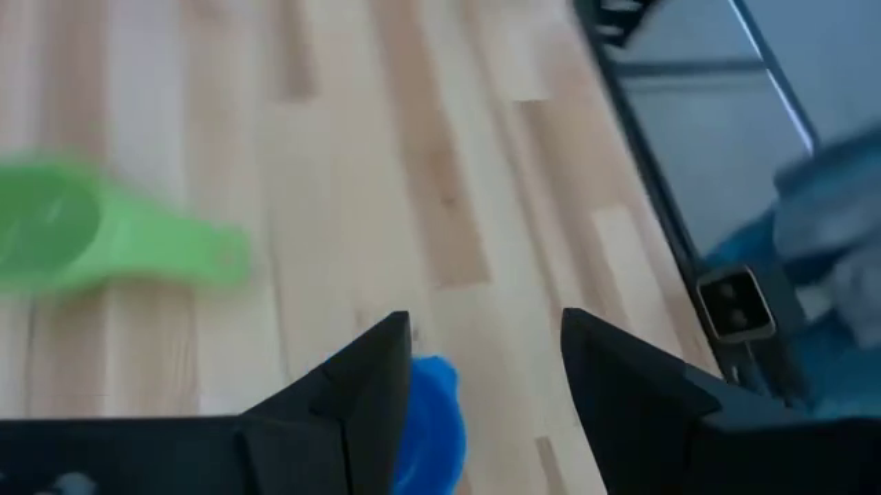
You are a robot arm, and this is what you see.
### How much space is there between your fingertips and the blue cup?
The gap is 0.145 meters.

